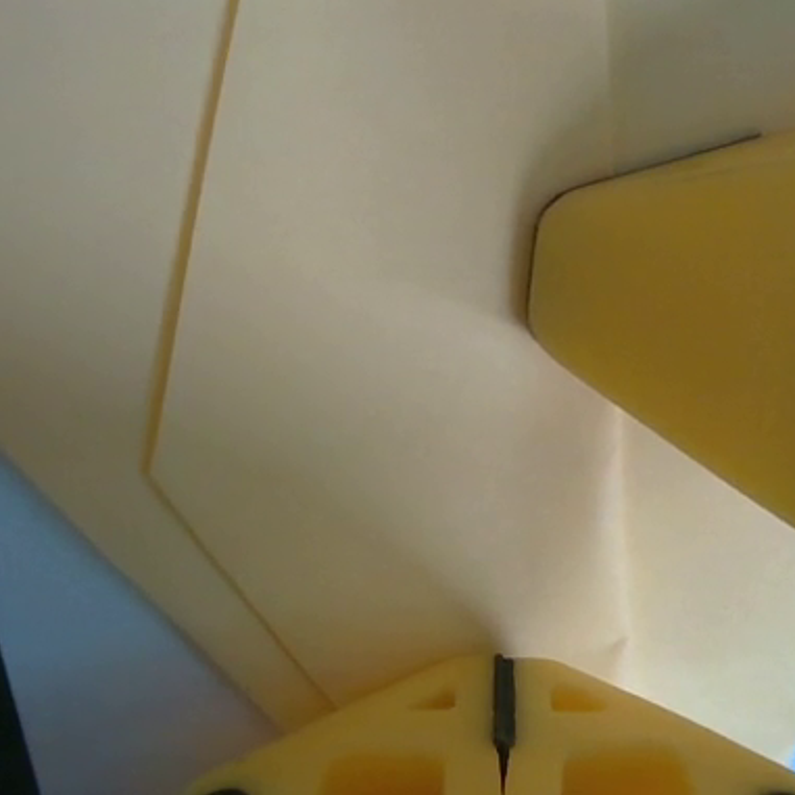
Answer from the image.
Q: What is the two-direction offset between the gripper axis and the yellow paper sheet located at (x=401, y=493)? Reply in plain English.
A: Go 11 millimeters to the left and 26 millimeters up.
